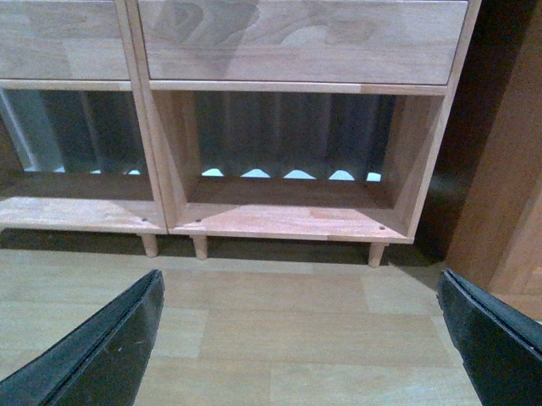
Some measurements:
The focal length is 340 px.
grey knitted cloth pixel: not in view
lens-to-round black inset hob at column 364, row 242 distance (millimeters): no round black inset hob visible
